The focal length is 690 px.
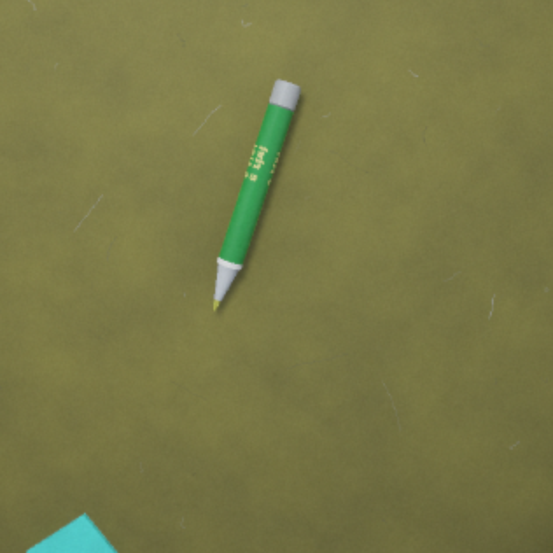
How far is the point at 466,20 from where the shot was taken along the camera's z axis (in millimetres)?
399

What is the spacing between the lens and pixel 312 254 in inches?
16.80

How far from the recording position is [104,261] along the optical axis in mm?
429

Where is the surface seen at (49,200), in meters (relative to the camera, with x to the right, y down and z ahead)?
(-0.140, -0.047, 0.421)

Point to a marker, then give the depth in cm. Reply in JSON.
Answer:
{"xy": [256, 184], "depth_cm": 40.3}

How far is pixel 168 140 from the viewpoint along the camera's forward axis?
0.41 meters

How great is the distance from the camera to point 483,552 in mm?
467

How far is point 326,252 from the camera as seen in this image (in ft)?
1.40

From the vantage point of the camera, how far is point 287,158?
415 millimetres

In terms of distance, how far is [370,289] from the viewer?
43.1 centimetres
